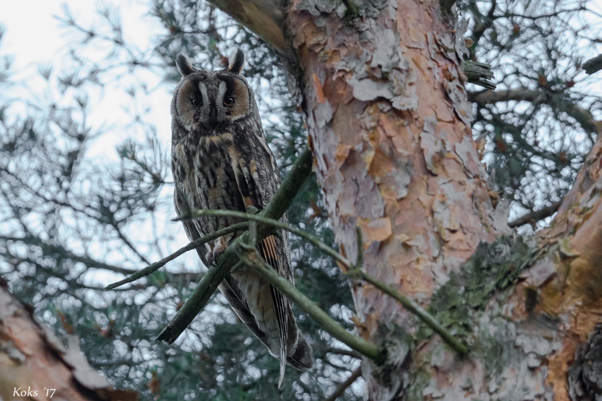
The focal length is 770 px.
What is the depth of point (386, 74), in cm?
57.8
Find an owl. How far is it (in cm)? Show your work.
Location: (233, 184)
Endpoints: (183, 54), (279, 386)
Apparent span = √((279 - 183)² + (386 - 54)²) = 346 px
True span ≈ 38.7 cm
Distance from the camera = focal length × true span / apparent span = 770 × 38.7 / 346 = 86.1 cm
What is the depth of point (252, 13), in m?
0.611
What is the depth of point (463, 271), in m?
0.525
